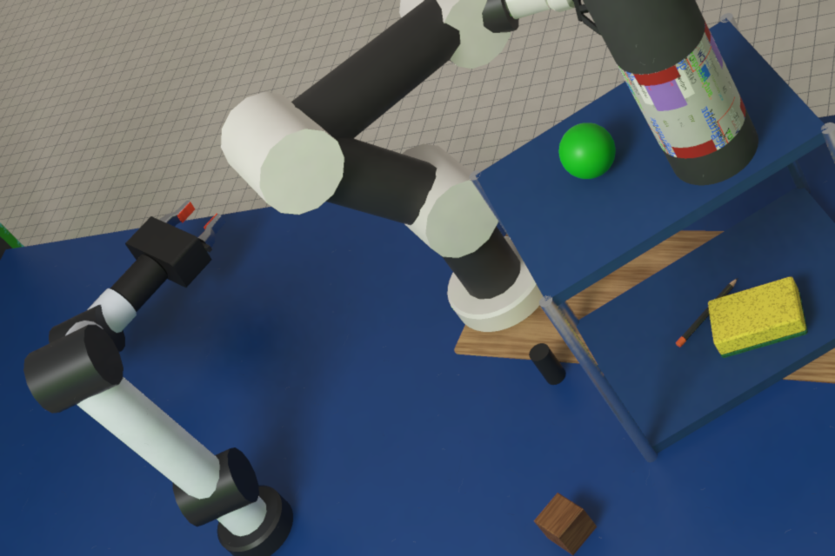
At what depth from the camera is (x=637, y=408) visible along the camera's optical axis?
5.472 feet

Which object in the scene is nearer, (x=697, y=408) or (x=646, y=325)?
(x=697, y=408)

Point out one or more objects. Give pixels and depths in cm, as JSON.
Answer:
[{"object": "ball", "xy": [587, 150], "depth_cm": 148.3}, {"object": "block", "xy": [565, 523], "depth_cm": 158.5}]

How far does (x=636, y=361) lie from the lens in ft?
5.613

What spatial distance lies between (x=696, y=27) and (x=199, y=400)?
0.987 meters

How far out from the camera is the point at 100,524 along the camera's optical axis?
1991 mm

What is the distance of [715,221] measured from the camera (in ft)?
5.934

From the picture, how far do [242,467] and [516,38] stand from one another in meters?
1.857

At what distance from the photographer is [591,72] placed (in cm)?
320.6

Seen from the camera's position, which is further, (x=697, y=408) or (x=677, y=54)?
(x=697, y=408)

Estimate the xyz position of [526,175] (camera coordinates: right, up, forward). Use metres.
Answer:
(0.115, 0.107, 1.575)

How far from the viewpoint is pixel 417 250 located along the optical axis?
2032 millimetres

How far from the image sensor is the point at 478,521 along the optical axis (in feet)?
5.559

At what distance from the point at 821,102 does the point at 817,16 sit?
245mm

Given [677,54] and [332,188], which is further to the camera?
[332,188]

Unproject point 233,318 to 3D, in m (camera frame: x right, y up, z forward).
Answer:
(-0.261, -0.057, 2.128)

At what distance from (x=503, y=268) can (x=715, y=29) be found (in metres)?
0.413

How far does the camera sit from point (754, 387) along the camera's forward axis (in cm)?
161.4
